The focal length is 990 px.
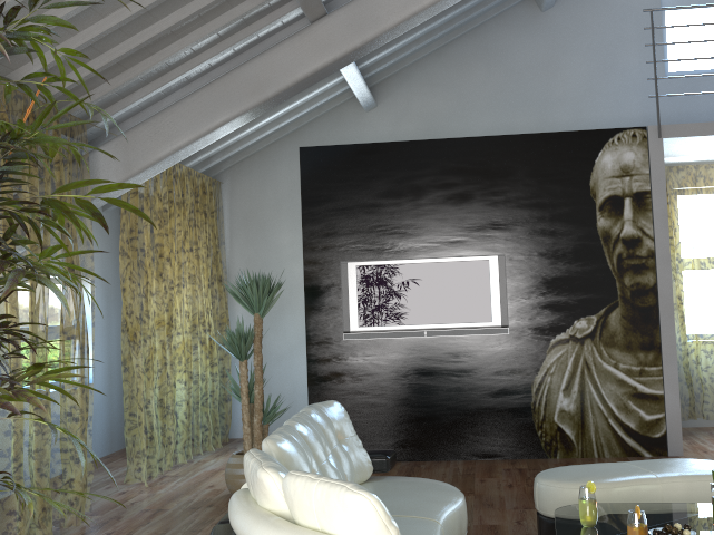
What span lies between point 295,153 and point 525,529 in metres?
5.35

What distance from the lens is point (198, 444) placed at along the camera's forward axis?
1973 cm

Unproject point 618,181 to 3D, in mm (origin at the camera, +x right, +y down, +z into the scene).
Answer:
(2097, -692, 7885)

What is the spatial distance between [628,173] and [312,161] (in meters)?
2.57

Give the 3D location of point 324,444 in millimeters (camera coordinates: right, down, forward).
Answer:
(-141, 771, 4360)

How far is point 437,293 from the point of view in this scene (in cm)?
799

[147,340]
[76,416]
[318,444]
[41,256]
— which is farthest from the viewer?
[147,340]

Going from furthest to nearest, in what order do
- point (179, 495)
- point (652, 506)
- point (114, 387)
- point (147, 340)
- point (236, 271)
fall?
point (147, 340) → point (236, 271) → point (114, 387) → point (179, 495) → point (652, 506)

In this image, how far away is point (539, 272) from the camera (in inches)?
312

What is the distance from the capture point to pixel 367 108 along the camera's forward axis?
31.8ft

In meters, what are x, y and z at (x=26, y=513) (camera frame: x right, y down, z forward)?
(-3.62, 2.68, 10.95)

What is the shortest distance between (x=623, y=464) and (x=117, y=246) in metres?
5.73

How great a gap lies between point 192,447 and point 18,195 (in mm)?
5869

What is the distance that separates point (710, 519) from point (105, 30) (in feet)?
13.4

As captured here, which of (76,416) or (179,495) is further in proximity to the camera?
(76,416)

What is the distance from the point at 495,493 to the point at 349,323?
2.05 metres

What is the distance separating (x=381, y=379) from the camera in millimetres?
8072

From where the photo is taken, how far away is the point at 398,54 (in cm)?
930

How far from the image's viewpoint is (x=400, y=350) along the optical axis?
8.06m

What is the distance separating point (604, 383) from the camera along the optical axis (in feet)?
25.8

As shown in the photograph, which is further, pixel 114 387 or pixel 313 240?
pixel 114 387

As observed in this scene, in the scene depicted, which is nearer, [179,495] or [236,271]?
[179,495]

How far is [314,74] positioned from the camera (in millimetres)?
6643
